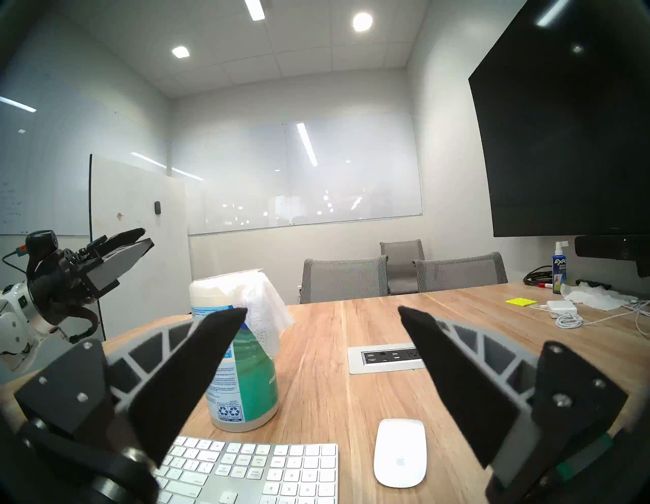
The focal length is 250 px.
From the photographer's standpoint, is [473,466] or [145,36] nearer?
[473,466]

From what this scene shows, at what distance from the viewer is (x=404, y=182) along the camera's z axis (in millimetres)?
2716

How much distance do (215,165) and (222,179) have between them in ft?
0.666

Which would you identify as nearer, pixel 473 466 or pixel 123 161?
pixel 473 466

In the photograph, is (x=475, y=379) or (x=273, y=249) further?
(x=273, y=249)

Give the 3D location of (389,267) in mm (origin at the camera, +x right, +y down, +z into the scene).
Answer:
(727, 228, 2620)

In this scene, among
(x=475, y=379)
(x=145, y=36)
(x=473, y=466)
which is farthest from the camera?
(x=145, y=36)

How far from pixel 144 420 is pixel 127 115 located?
125.84 inches

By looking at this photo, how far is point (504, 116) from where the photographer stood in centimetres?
103.8

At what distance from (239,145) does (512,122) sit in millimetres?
2731

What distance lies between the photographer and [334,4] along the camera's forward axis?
1775mm

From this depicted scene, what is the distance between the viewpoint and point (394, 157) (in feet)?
8.937

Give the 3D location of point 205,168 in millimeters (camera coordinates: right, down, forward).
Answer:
(-1424, -951, 2910)

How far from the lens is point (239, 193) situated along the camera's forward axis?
113.29 inches

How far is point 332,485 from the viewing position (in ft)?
0.689

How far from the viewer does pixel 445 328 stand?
82mm

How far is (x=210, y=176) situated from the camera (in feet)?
9.534

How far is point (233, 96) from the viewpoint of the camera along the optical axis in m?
2.873

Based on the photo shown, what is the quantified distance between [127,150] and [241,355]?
9.461 ft

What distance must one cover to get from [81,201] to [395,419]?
2.525m

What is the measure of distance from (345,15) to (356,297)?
96.45 inches

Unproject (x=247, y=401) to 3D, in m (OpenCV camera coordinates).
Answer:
(-0.099, 0.210, 0.311)

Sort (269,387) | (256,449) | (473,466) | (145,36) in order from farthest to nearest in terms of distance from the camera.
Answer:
(145,36)
(269,387)
(256,449)
(473,466)
